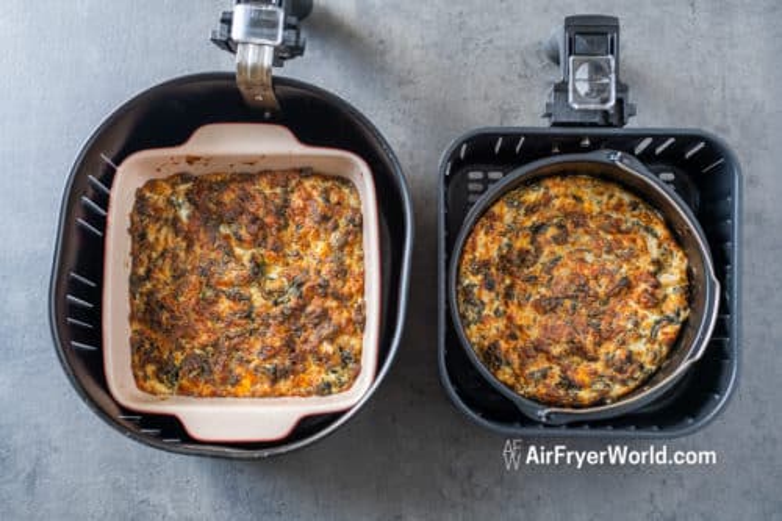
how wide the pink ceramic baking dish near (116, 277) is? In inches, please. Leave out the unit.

8

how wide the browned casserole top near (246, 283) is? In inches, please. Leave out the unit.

7

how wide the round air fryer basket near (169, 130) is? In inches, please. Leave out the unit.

11

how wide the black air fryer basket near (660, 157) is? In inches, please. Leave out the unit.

9

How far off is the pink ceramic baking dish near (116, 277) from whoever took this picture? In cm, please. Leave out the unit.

80

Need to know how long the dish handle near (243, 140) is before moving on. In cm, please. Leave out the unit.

9

